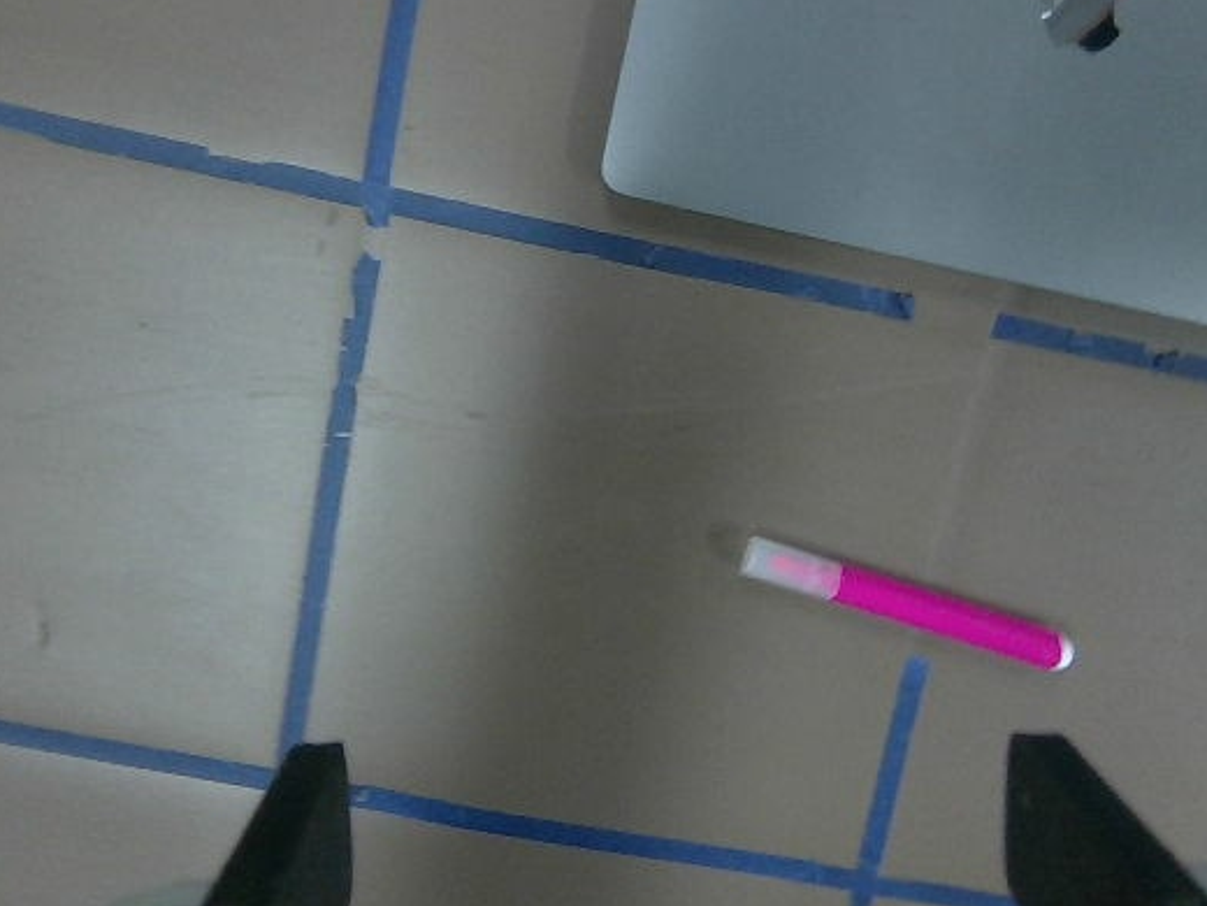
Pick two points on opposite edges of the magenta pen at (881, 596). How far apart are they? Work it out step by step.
Physical size ≈ 13.8 cm
Opposite edges: (745, 553), (1072, 656)
Size in pixels = √((1072 - 745)² + (656 - 553)²) = 343 px
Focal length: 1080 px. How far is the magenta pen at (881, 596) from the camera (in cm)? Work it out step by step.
Depth = focal length · physical size / size in pixels = 1080 · 13.8 / 343 = 43.5 cm
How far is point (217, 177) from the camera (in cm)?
39.9
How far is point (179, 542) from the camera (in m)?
0.421
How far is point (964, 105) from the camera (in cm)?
38.9
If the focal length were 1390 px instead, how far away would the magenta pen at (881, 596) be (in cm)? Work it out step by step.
Depth = focal length · physical size / size in pixels = 1390 · 13.8 / 343 = 55.9 cm
